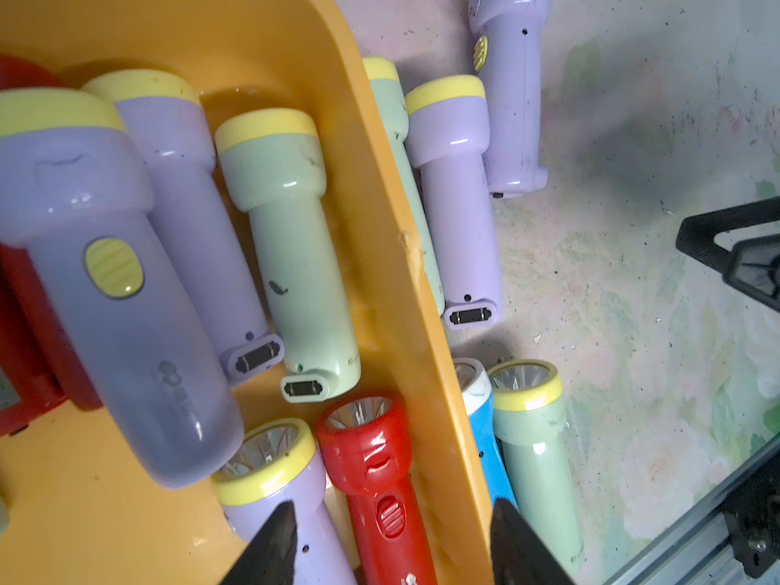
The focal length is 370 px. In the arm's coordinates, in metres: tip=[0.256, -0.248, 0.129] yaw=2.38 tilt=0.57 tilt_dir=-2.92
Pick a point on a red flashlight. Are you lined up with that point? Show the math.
Red flashlight: at (363, 431)
Going straight down, the gripper lands at: (325, 395)
Error right in the image ≈ 0.011 m
Error up in the image ≈ -0.007 m
Image right, in the arm's axes = (cos(yaw), sin(yaw)) = (cos(2.38), sin(2.38)) = (-0.724, 0.690)
Image up, in the arm's axes = (-sin(yaw), cos(yaw)) = (-0.690, -0.724)
Move = error right * image right + error up * image up = 0.011 * (-0.724, 0.690) + (-0.007) * (-0.690, -0.724) = (-0.003, 0.013) m
New position = tip + move = (0.256, -0.248) + (-0.003, 0.013) = (0.253, -0.235) m
Distance to move = sqrt((-0.003)^2 + 0.013^2) = 0.013 m
Lined up (within 0.02 m)? 0.013 < 0.02, so yes
